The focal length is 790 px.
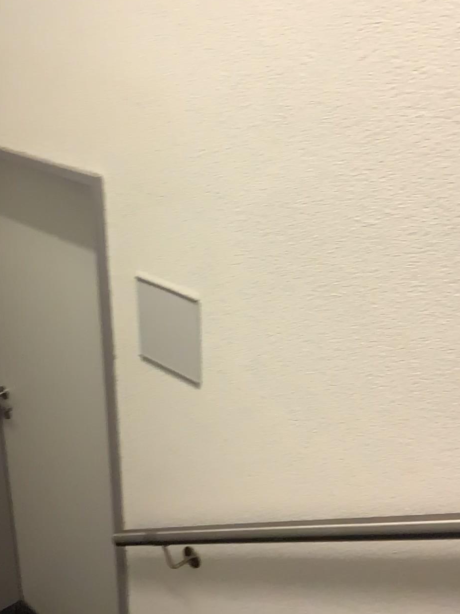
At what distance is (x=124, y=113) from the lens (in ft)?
5.51

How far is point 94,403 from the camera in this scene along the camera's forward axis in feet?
7.74

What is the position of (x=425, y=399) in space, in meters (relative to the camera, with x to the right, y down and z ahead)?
(0.33, 0.16, 1.37)

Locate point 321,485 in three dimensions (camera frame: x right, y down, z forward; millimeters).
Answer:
(181, 356, 1613)

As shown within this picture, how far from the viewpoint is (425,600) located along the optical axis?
151 cm

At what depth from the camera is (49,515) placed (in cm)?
284

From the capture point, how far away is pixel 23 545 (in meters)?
3.12

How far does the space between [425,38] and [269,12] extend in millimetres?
299

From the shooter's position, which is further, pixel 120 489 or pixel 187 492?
pixel 120 489

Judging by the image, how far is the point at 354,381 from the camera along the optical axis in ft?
4.80

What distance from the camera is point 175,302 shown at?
5.70 feet

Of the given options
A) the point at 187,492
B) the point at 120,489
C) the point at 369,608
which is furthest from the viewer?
the point at 120,489

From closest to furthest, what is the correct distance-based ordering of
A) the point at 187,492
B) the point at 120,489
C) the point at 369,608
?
the point at 369,608 < the point at 187,492 < the point at 120,489

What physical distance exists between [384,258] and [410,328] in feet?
0.41

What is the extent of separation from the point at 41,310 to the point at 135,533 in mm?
744

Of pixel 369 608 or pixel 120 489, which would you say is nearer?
pixel 369 608

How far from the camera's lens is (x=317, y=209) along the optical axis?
1.40m

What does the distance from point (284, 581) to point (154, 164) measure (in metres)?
0.96

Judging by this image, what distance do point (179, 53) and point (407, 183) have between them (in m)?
0.54

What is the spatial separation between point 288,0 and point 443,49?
296mm

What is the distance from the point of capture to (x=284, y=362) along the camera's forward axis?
1573mm

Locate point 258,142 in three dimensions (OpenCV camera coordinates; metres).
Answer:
(0.05, -0.30, 1.45)
